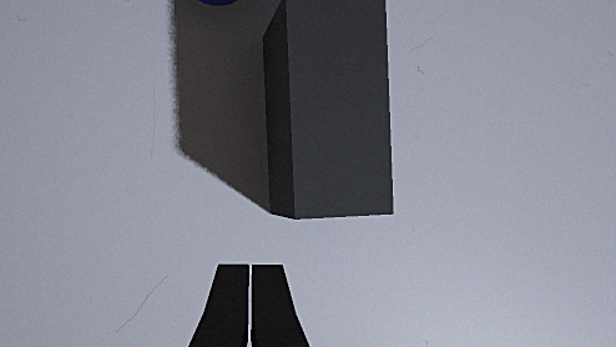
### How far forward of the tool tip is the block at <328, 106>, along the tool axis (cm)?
Estimated 10.5 cm.

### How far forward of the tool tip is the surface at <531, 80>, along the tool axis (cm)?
Estimated 19.5 cm.

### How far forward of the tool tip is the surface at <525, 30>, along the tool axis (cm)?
Estimated 20.9 cm.

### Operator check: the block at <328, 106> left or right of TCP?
Easy: right.

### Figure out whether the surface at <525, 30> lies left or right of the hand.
It's right for the surface at <525, 30>.

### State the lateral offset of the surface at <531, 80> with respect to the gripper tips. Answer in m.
0.185 m right, approximately.

